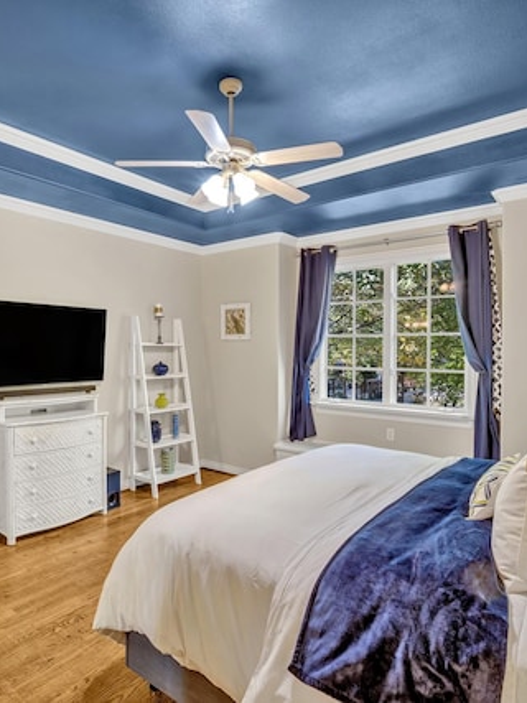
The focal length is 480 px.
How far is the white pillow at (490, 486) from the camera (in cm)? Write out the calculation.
Edge pixels: (505, 457), (474, 520)
Physical size ≈ 25.8 cm
Size in pixels = √((505 - 474)² + (520 - 457)²) = 70 px
Distance from the camera = focal length × physical size / size in pixels = 480 × 25.8 / 70 = 176.9 cm
